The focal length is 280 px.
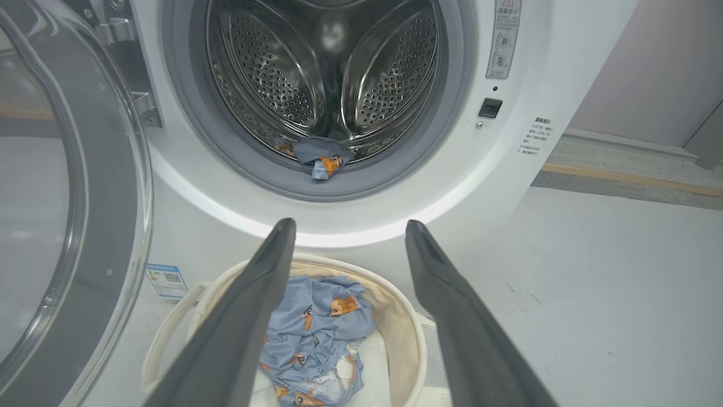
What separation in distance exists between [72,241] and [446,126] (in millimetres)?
389

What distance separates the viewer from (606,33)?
0.264m

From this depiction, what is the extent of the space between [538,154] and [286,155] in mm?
370

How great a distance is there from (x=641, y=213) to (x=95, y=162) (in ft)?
5.554

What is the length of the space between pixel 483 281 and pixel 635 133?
1.357 m

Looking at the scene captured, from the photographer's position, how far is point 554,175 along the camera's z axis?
115.7 cm

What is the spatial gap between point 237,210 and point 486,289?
0.630m

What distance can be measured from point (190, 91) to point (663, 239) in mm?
1542

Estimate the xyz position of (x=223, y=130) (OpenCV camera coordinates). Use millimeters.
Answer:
(-178, -89, 361)

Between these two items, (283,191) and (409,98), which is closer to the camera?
(283,191)

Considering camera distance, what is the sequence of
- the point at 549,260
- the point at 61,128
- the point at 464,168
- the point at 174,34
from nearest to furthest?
the point at 61,128 → the point at 174,34 → the point at 464,168 → the point at 549,260

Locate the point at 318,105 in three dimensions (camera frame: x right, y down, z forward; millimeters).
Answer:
(-101, -231, 689)

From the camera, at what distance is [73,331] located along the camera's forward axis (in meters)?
0.218

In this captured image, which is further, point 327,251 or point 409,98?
point 409,98

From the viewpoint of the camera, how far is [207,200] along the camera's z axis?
0.396m

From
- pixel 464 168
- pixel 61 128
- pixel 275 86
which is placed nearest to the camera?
pixel 61 128

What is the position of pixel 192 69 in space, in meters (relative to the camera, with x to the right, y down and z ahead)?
(-0.182, -0.142, 0.297)

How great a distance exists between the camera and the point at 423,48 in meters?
0.598

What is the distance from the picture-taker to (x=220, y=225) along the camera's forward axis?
40.6cm

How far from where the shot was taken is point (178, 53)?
0.917 ft

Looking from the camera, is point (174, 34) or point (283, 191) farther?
point (283, 191)

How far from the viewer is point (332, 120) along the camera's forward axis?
28.07 inches

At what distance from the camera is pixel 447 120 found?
1.107ft
